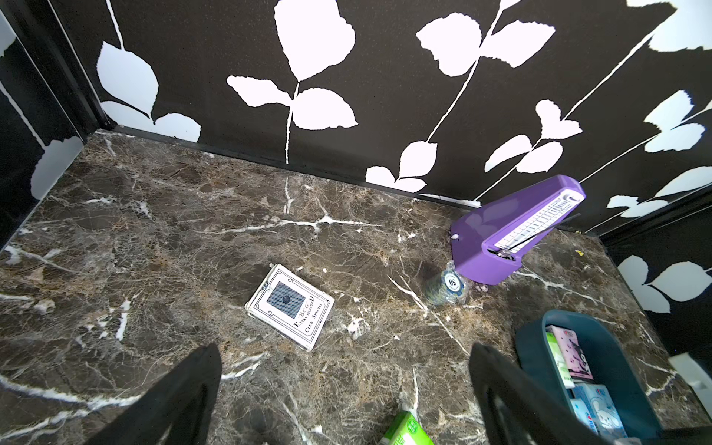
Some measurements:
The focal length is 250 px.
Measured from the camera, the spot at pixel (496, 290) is 0.463 meters away.
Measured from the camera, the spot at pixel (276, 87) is 0.370 meters away.
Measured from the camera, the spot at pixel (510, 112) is 0.409 meters away.
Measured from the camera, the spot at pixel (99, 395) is 0.235 meters away.
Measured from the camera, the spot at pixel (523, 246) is 0.402 meters away.
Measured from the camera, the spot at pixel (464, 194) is 0.574 meters away.
